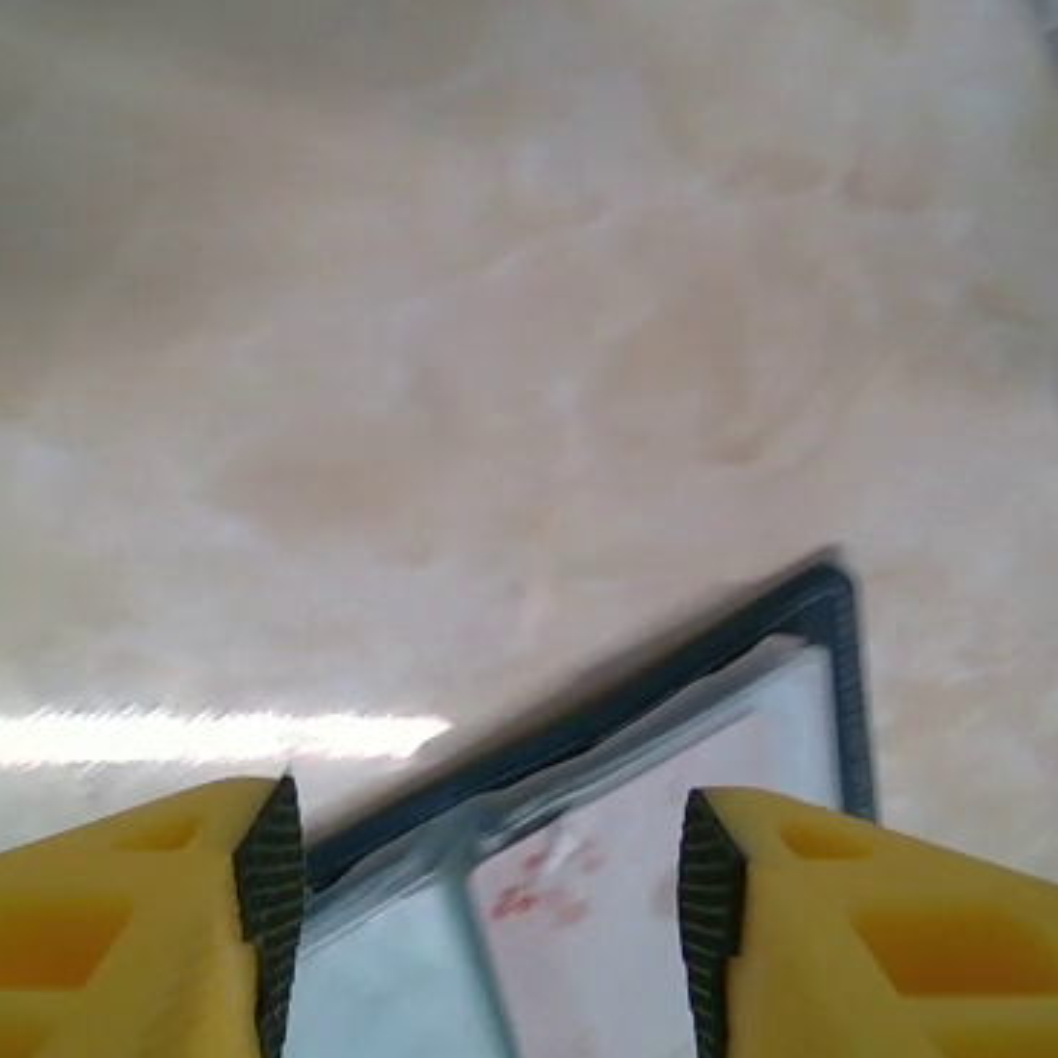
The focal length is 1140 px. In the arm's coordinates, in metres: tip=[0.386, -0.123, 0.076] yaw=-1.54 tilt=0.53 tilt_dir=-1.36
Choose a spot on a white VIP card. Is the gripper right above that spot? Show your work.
White VIP card: pixel (576, 903)
Spot straight below the gripper: (247, 541)
Gap right in the picture ~ 0.044 m
Gap up in the picture ~ -0.068 m
Picture right, in the arm's axes = (cos(yaw), sin(yaw)) = (cos(-1.54), sin(-1.54)) = (0.031, -1.000)
Picture up, in the arm's axes = (-sin(yaw), cos(yaw)) = (1.000, 0.031)
Move = gap right * picture right + gap up * picture up = 0.044 * (0.031, -1.000) + (-0.068) * (1.000, 0.031) = (-0.067, -0.046) m
Goal = tip + move = (0.386, -0.123) + (-0.067, -0.046) = (0.319, -0.169) m
Length of the move = sqrt((-0.067)**2 + (-0.046)**2) = 0.081 m
Lined up (within 0.02 m)? 0.081 >= 0.02, so no
